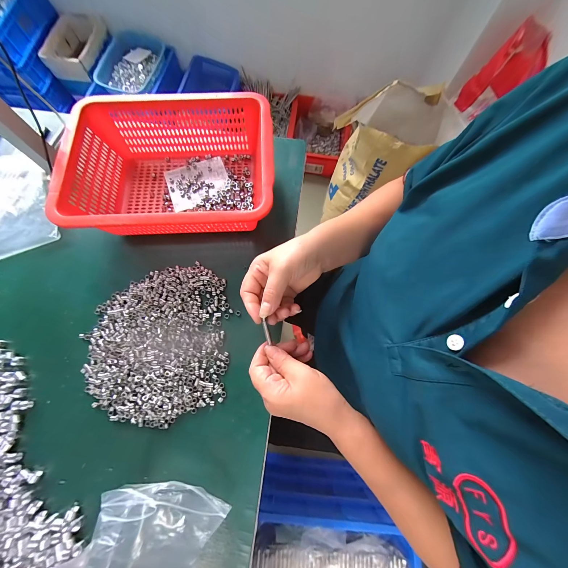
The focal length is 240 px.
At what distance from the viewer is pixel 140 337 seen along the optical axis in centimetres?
36.2

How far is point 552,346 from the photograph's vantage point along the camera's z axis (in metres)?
0.131

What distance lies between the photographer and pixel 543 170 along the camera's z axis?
156 millimetres

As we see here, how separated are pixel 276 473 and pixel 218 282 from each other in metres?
0.715

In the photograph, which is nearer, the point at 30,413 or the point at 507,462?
the point at 507,462

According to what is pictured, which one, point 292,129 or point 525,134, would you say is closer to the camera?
point 525,134

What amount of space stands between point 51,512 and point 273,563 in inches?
20.30

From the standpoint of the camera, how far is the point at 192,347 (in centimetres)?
36.2

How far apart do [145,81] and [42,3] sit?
0.485 meters

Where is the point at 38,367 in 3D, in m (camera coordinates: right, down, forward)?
(-0.368, 0.124, 0.362)

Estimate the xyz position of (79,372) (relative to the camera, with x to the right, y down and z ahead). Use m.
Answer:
(-0.297, 0.129, 0.353)

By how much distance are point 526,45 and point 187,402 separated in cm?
120.9

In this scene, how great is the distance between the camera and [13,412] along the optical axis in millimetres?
335

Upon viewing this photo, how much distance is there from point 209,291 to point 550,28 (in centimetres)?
113.6

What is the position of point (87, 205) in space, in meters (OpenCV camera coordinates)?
(-0.303, -0.121, 0.373)

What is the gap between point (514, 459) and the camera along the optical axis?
0.139 meters

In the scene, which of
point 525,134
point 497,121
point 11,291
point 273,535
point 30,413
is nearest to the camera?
point 525,134

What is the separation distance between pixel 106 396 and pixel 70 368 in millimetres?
75

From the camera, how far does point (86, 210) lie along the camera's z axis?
14.50 inches

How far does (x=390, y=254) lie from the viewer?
0.244 meters

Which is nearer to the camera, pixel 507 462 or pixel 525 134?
pixel 507 462

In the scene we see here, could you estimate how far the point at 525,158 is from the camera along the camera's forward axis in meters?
0.167

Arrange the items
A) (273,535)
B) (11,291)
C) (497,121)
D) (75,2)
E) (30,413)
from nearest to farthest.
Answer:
(497,121)
(30,413)
(11,291)
(273,535)
(75,2)
